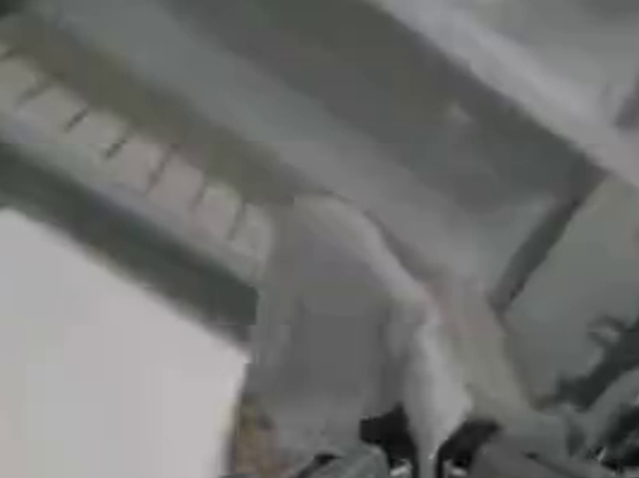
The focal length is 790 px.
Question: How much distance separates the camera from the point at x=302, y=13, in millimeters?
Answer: 1237 mm

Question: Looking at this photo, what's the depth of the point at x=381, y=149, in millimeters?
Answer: 1311 mm

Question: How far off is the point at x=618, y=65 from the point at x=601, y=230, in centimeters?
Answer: 31.9 cm

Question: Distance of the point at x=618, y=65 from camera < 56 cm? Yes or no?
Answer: no

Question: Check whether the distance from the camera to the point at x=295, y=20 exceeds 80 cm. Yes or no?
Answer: yes

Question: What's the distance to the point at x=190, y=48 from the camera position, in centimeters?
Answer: 125.6 cm

